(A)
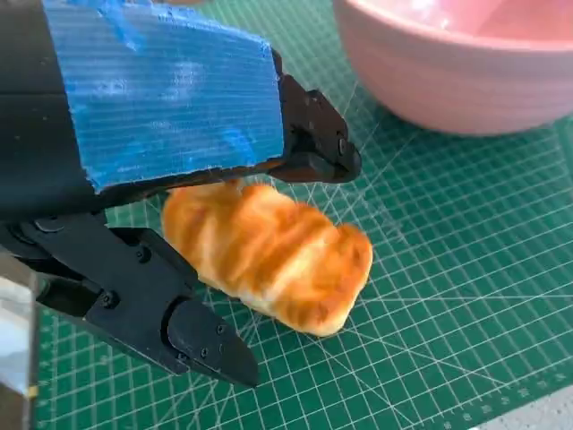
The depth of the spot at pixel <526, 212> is 20.3 cm.
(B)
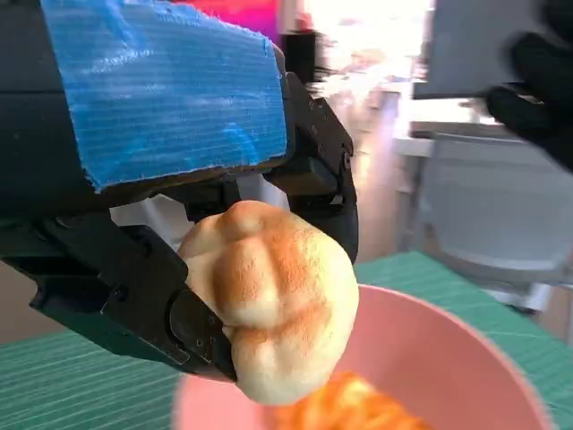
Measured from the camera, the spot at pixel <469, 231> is 95.6 cm away.
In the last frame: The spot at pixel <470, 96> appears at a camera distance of 110.6 cm.
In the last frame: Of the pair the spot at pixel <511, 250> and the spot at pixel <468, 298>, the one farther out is the spot at pixel <511, 250>.
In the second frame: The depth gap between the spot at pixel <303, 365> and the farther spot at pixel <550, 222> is 79.2 cm.
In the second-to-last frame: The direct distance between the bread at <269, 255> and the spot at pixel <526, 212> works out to 15.6 cm.
